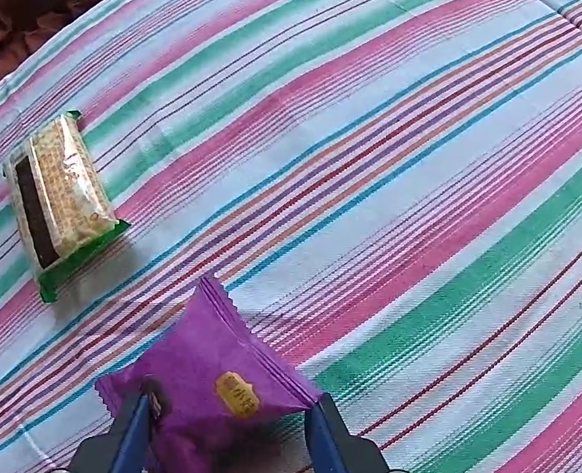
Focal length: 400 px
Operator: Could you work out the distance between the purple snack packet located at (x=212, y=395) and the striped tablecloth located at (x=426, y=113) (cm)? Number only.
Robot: 14.3
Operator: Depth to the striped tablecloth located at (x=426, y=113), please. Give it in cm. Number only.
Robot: 16.7
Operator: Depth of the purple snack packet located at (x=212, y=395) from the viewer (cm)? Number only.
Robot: 10.6
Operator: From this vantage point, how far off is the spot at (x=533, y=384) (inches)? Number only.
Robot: 4.5
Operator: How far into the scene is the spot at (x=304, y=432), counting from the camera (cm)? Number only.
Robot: 11.1
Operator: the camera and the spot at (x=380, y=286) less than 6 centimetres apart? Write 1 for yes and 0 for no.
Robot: 0
